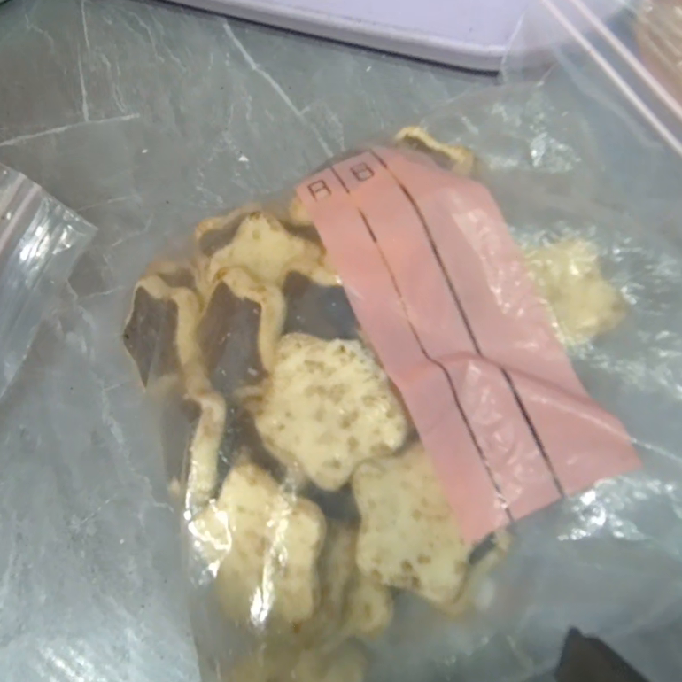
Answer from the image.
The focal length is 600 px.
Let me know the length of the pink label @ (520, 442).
~83 mm
